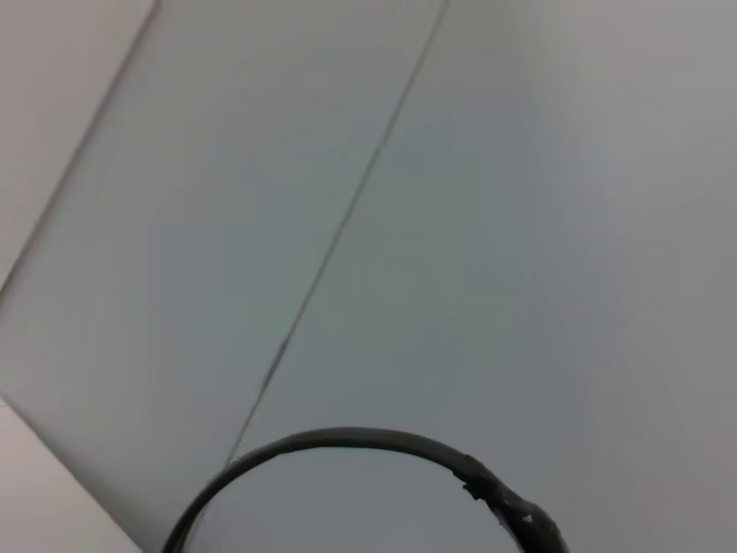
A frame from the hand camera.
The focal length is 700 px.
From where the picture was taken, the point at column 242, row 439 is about 22.2 in away.
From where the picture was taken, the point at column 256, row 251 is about 24.4 in away.
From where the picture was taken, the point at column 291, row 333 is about 22.4 in away.
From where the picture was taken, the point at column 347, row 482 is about 19.5 in away.
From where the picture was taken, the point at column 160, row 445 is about 24.0 in away.
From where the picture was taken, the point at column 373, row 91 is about 23.5 in away.
